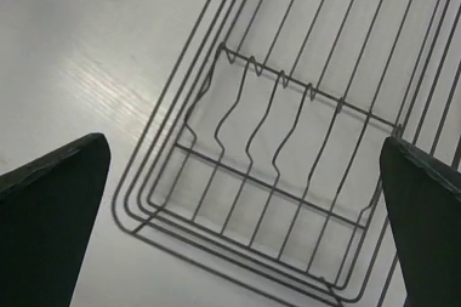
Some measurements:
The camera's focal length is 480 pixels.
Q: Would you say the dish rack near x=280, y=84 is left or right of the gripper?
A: right
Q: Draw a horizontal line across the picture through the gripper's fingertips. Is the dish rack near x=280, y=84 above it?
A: yes
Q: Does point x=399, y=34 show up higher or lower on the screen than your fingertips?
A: higher
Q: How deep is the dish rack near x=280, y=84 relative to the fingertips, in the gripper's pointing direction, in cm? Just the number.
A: 25.0
